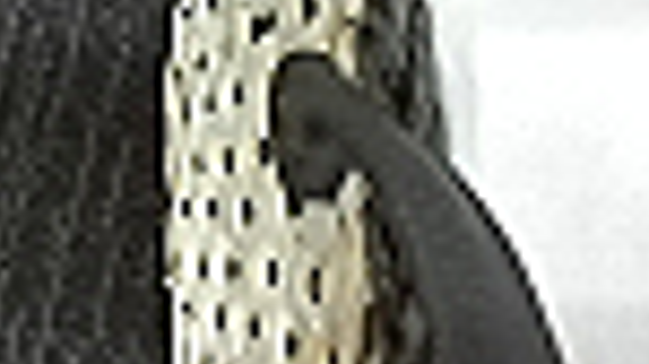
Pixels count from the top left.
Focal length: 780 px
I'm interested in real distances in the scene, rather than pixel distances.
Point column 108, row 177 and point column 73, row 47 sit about 48mm from each other.
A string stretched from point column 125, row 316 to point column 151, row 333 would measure 11mm.
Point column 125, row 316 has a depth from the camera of 271mm.
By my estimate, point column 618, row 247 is 347mm from the camera.
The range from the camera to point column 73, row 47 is 272mm.
